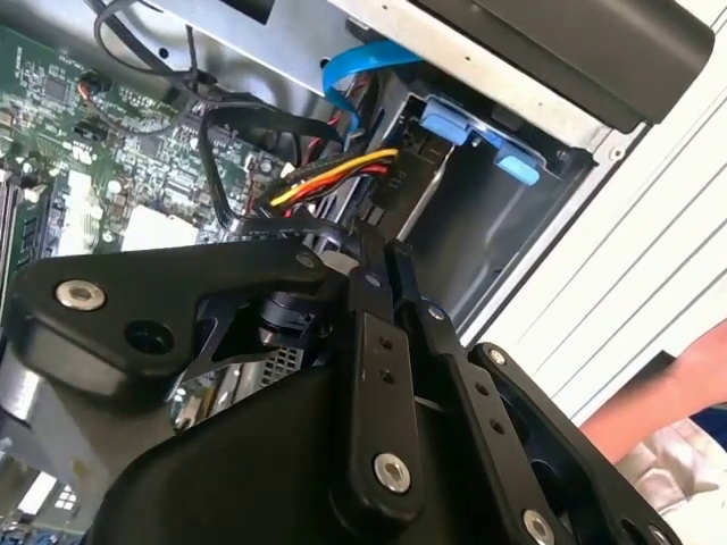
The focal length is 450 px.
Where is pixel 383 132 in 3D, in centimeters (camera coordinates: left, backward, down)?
(-0.8, -16.2, -5.0)

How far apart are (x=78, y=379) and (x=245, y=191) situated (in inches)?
10.10

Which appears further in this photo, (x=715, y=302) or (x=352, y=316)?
(x=715, y=302)

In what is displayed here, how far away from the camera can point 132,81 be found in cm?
27.9

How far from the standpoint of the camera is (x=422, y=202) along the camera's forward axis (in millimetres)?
177

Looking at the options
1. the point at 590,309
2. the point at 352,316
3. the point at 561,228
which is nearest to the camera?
the point at 352,316

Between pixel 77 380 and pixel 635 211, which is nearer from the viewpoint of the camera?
pixel 77 380

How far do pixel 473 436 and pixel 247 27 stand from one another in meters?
0.185

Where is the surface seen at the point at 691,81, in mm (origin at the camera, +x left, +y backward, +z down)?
(-101, -137, -58)

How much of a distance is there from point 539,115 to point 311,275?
0.090 metres

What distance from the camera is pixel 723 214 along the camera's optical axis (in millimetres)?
351

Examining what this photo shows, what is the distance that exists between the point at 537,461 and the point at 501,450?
2.8cm

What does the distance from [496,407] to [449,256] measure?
0.482ft

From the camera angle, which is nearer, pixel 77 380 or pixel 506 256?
pixel 77 380

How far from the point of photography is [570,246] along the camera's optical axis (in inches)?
14.28

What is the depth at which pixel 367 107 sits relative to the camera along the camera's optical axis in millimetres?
196

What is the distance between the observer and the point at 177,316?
0.076m

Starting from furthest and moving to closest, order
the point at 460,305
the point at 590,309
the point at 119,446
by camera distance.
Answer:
the point at 590,309, the point at 460,305, the point at 119,446

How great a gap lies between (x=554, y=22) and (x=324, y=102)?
0.183 meters

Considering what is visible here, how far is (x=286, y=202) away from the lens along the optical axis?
16.2cm

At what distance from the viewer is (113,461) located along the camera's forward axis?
0.061 meters

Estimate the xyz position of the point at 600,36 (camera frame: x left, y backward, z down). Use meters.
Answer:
(-0.070, -0.130, -0.069)

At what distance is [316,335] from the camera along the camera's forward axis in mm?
114
